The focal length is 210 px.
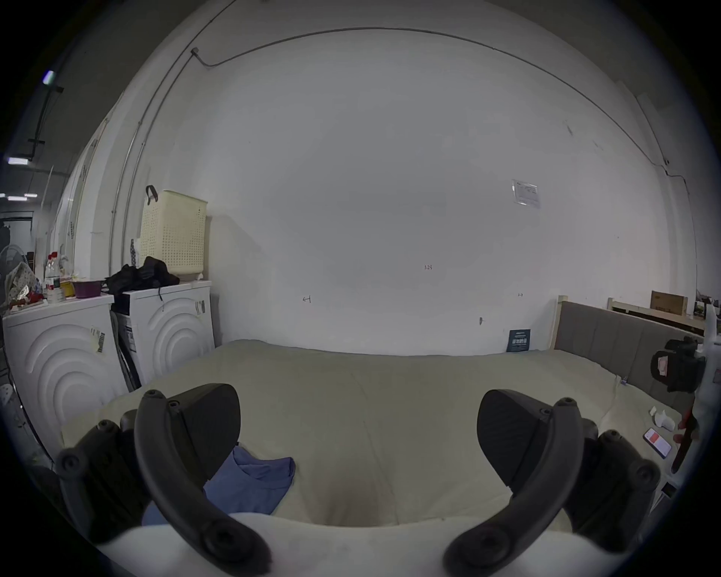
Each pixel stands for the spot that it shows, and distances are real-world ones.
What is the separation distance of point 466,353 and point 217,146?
2.181 meters

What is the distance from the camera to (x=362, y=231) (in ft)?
3.555

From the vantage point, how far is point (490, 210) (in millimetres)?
1019

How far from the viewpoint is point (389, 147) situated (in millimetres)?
1022

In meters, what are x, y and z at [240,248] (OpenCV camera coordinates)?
(-0.730, -0.250, 1.146)

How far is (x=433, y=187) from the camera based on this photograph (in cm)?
103.1

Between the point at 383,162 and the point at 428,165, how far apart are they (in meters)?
0.253

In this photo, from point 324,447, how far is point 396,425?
0.701ft

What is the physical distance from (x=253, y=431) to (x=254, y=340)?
2.618 feet

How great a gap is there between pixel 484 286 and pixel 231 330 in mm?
1558

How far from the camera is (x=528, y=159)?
0.948 m

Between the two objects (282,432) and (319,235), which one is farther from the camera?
(319,235)

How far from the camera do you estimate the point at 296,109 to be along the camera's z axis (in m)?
1.029

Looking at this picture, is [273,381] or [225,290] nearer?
[273,381]

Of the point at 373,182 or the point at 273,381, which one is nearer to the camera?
the point at 273,381

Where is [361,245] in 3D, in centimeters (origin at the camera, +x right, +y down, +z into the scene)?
(0.2, -23.0, 109.1)

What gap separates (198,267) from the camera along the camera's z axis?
41.49 inches

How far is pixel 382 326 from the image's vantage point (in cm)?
111.9

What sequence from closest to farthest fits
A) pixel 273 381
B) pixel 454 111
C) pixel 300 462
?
pixel 300 462 → pixel 273 381 → pixel 454 111

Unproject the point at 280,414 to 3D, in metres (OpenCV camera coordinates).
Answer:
(-0.235, 0.368, 0.526)

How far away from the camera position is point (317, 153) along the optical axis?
3.458 ft

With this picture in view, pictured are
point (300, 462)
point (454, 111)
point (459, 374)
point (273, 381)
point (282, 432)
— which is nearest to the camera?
point (300, 462)

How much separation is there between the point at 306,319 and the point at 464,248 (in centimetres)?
94.9
